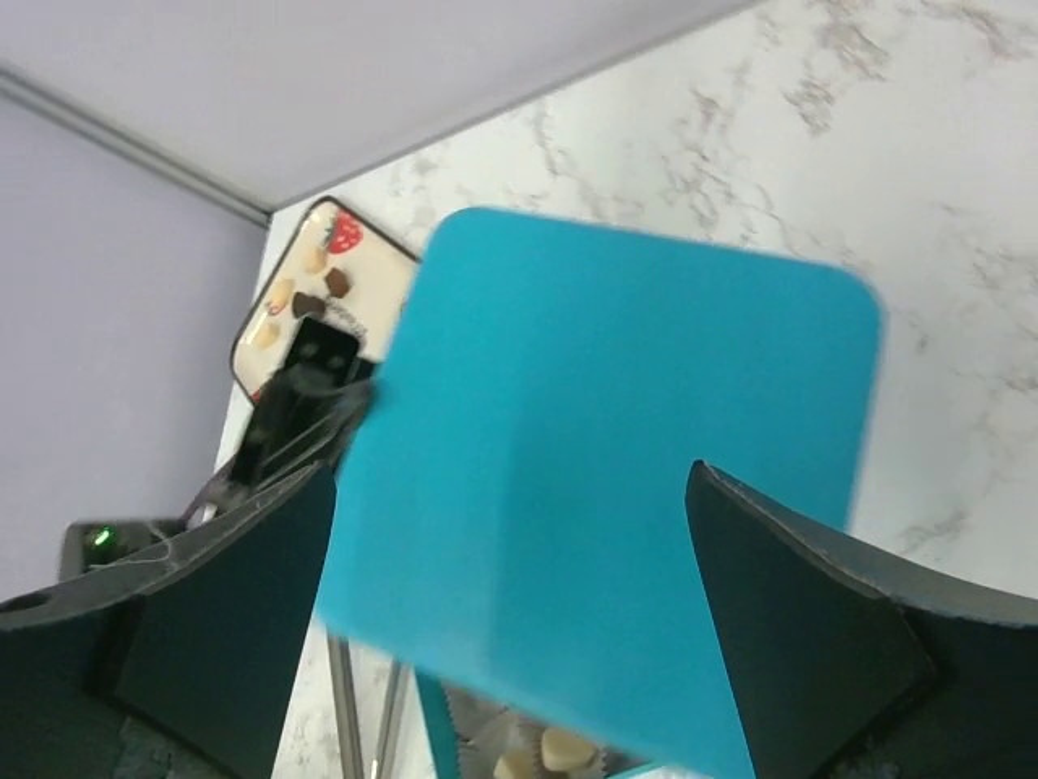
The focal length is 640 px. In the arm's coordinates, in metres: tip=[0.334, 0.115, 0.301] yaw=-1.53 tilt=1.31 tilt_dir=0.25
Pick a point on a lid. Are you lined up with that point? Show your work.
Lid: at (617, 455)
Where the gripper would land if lowered vertically: (661, 524)
Error right in the image: about -0.012 m
Error up in the image: about 0.025 m
Image right, in the arm's axes = (cos(yaw), sin(yaw)) = (cos(-1.53), sin(-1.53)) = (0.041, -0.999)
Image up, in the arm's axes = (-sin(yaw), cos(yaw)) = (0.999, 0.041)
Move = error right * image right + error up * image up = -0.012 * (0.041, -0.999) + 0.025 * (0.999, 0.041) = (0.024, 0.013) m
Target = tip + move = (0.334, 0.115) + (0.024, 0.013) = (0.358, 0.128) m
Length of the move = sqrt(0.024^2 + 0.013^2) = 0.027 m
Lined up (within 0.02 m)? 0.027 >= 0.02, so no
